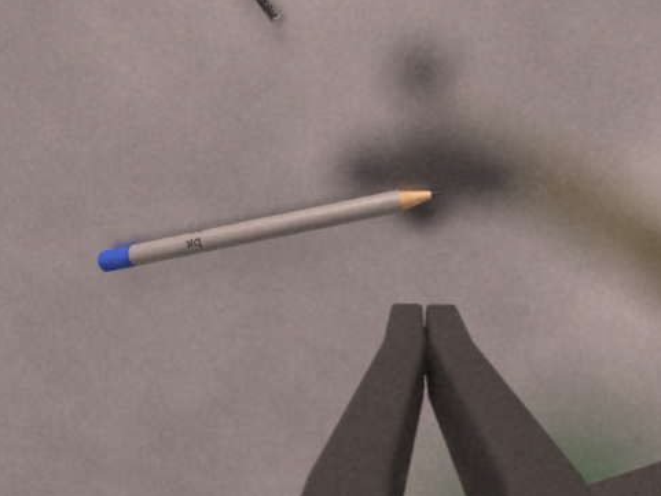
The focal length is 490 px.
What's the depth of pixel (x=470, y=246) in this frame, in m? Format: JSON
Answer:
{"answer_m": 0.198}
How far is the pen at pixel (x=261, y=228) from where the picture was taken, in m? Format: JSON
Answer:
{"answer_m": 0.202}
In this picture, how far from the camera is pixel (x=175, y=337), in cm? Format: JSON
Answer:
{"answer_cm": 23.7}
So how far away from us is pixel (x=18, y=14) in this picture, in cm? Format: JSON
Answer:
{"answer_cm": 20.0}
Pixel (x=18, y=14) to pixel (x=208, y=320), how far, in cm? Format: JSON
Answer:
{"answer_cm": 14.0}
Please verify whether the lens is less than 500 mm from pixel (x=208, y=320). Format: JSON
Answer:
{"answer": true}
